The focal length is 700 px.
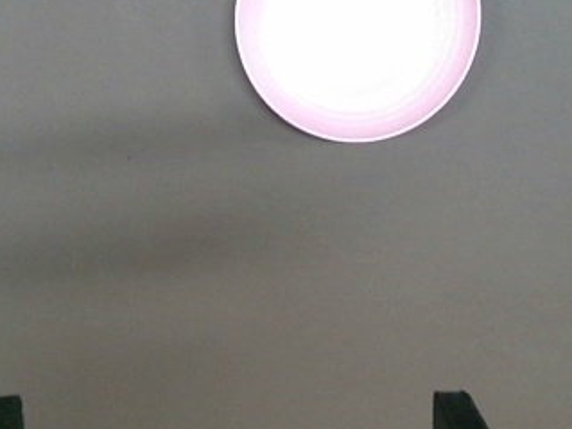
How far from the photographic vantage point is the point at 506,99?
58.3 cm

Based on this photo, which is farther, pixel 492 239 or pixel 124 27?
pixel 492 239

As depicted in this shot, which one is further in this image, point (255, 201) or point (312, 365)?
point (312, 365)

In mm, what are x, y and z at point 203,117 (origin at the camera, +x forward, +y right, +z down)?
(591, -71, -83)

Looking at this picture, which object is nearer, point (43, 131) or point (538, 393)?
point (43, 131)

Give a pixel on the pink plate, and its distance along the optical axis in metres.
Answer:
(359,17), 0.558 metres

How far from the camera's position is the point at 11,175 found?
0.61 m

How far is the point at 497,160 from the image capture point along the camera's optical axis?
597 mm

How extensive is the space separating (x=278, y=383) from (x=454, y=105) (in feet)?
0.98

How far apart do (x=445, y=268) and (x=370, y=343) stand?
3.83 inches

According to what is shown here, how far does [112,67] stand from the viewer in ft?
1.91

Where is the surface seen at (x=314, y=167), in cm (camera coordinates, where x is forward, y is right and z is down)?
(60.2, 2.5, -4.1)

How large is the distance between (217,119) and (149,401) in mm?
274

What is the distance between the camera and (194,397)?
662mm

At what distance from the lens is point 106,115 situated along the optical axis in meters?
0.59

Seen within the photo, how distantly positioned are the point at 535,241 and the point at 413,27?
217 mm

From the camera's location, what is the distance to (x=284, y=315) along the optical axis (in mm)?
639

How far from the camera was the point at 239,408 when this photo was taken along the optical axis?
66.4 cm
